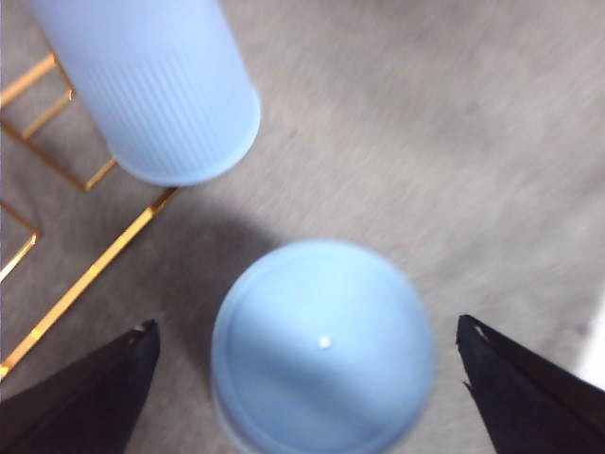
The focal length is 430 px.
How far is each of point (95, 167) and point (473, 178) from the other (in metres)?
0.241

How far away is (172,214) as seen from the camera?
25.8 centimetres

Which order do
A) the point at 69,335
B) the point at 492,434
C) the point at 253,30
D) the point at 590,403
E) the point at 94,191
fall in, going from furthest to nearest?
1. the point at 253,30
2. the point at 94,191
3. the point at 69,335
4. the point at 492,434
5. the point at 590,403

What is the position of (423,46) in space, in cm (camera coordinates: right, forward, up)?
(8.6, 32.8, 13.7)

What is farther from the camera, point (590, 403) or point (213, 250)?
point (213, 250)

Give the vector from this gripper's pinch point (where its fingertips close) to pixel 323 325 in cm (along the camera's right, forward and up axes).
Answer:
(0.3, -1.2, 0.4)

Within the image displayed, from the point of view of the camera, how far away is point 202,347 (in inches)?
9.06

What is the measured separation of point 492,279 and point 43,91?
1.016ft

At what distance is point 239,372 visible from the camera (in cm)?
10.6

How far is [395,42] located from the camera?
1.073ft

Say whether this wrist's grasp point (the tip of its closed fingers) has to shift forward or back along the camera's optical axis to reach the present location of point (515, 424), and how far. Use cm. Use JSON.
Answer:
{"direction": "back", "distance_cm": 2.9}

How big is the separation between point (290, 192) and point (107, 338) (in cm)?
13.1

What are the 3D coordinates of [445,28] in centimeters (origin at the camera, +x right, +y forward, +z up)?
(10.6, 33.7, 15.5)

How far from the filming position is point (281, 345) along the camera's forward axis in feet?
0.358

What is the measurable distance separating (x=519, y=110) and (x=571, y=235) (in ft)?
0.323

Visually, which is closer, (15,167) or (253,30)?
(15,167)

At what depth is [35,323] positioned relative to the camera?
22.8cm

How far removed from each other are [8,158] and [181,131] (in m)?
0.137

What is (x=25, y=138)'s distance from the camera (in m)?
0.266

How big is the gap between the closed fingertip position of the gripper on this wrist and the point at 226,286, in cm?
13.0

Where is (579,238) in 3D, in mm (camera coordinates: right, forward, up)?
(171, 275, -7)

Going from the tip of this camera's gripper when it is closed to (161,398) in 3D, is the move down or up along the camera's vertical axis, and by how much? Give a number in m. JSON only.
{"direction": "down", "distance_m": 0.057}

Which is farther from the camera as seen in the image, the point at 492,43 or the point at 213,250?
the point at 492,43

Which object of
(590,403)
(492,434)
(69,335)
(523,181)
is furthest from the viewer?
(523,181)

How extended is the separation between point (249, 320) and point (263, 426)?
0.025 meters

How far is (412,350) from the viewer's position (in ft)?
0.366

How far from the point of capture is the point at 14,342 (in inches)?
8.79
